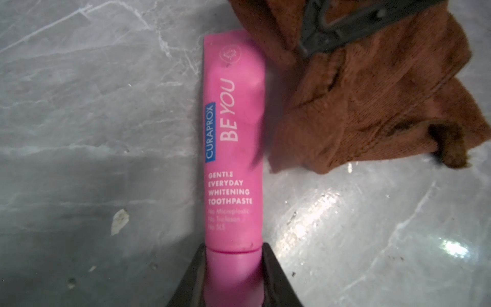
The along-axis distance from the fingertips to the pink toothpaste tube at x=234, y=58 works out to 48 millimetres.
The three-part move needed to put the fingertips on the brown cloth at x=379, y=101 is 93 millimetres right, 66 millimetres up and 54 millimetres forward.
Getting the TCP in line with the pink toothpaste tube takes 3 millimetres left and 89 millimetres up.
